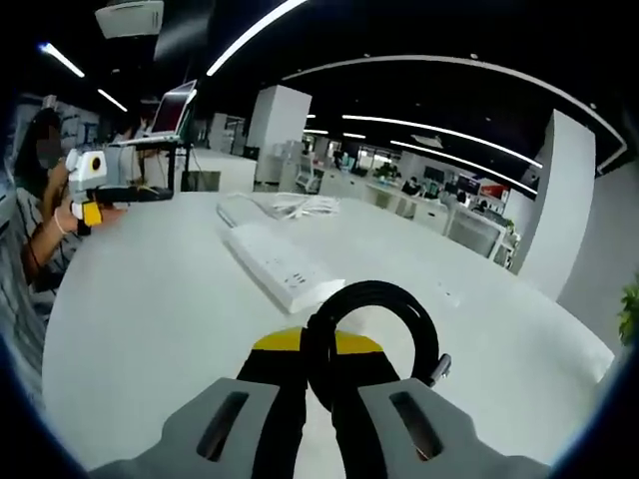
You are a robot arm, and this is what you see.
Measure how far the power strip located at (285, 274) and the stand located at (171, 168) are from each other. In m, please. approx. 0.96m
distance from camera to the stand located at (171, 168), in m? approx. 0.82m
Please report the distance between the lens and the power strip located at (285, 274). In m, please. approx. 0.27m
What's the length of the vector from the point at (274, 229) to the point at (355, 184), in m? approx. 2.59m
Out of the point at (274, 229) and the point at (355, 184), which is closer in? the point at (274, 229)
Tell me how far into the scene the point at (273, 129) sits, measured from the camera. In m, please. approx. 4.46m
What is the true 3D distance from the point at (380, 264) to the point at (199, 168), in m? approx. 2.05m
